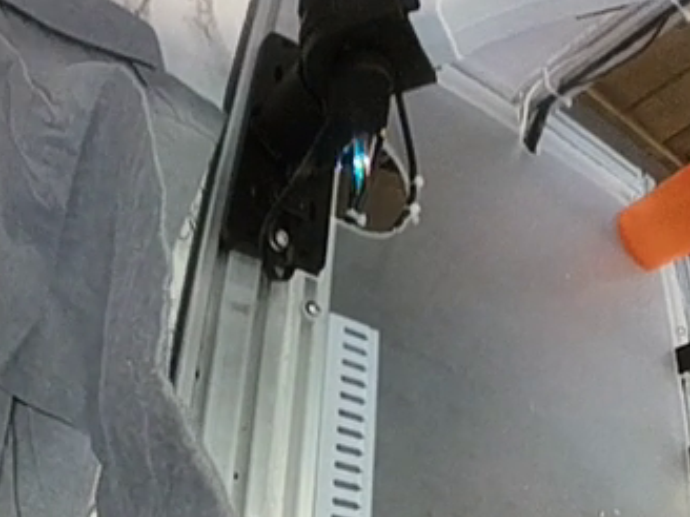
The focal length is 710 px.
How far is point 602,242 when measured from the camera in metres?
0.671

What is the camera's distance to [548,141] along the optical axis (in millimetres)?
699

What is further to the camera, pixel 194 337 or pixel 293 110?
pixel 293 110

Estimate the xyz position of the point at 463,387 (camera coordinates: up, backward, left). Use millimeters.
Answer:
(-88, -474, -81)

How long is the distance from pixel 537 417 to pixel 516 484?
62 mm

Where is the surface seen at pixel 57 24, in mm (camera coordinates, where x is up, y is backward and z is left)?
(154, -415, 181)

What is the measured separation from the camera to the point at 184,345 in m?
0.373

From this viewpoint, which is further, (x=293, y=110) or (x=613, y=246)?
(x=613, y=246)

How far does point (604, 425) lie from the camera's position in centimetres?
54.7

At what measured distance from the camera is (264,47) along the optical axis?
1.683ft

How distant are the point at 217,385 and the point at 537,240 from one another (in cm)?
34.1

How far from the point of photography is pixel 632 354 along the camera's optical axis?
61.7 cm

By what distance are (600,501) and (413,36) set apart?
37.1 centimetres

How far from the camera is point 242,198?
0.438 meters

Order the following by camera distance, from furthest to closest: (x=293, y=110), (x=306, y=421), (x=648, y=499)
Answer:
(x=648, y=499) > (x=293, y=110) > (x=306, y=421)

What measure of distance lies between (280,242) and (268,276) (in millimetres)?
22

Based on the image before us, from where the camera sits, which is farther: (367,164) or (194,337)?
(367,164)

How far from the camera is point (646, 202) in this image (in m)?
0.693

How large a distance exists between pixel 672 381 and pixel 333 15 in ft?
1.607

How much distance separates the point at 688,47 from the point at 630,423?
2.356m

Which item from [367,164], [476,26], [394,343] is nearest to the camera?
[476,26]

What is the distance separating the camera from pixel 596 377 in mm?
570

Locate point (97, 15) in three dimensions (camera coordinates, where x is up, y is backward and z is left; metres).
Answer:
(0.164, -0.434, 0.161)
